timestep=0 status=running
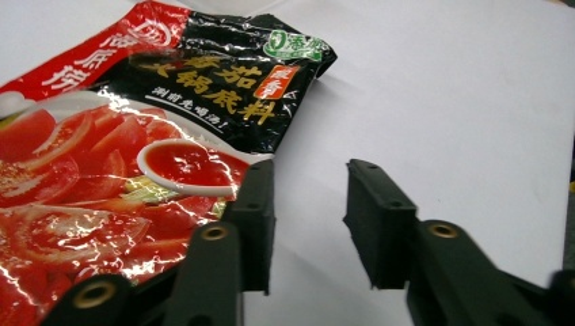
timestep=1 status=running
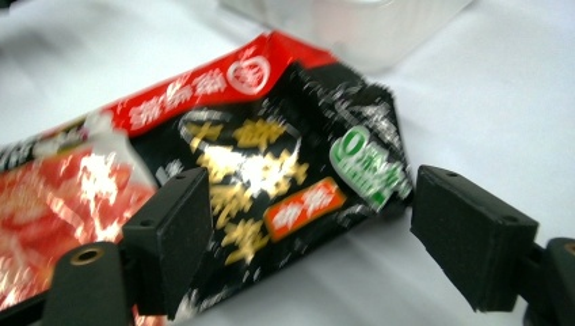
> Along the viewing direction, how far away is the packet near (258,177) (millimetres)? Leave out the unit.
137
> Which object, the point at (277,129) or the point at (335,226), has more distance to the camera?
point at (277,129)
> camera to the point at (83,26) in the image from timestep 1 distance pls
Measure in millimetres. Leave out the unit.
345
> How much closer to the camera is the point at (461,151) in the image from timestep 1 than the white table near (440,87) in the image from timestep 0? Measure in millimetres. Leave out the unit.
66
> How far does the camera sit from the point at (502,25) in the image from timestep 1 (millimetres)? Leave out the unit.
198
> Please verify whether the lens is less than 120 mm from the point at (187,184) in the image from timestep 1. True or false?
True
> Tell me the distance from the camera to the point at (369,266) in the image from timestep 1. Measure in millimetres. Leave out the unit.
128
